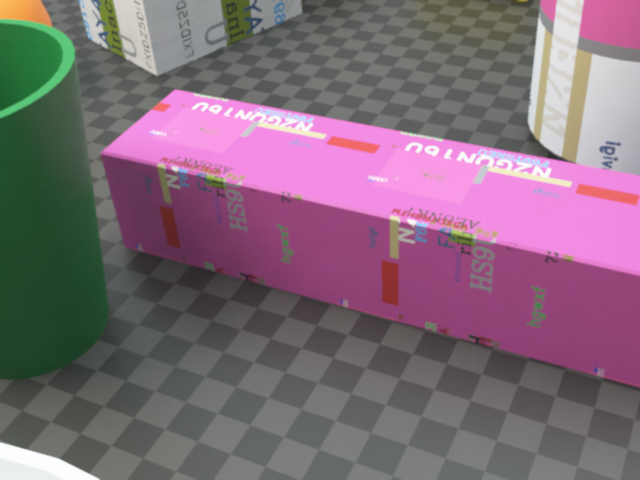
**Question:** Work out whether the spot at (x=633, y=157) or the spot at (x=482, y=294) is the more distant one.
**Answer:** the spot at (x=633, y=157)

**Question:** The spot at (x=629, y=235) further away than the spot at (x=339, y=107)?
**Answer:** no

**Question:** What's the depth to the spot at (x=454, y=351)?
**Answer:** 250 millimetres

**Question:** Estimate the camera's range to the spot at (x=195, y=341).
**Answer:** 260 millimetres

**Question:** what is distance of the spot at (x=133, y=343) to the camera
**Answer:** 260 millimetres

**Question:** I'm wondering how far the spot at (x=454, y=351) is from the spot at (x=633, y=157).
**Answer:** 109 millimetres

**Question:** How far is the spot at (x=629, y=235) located from the spot at (x=195, y=341)?
**Answer:** 130 millimetres

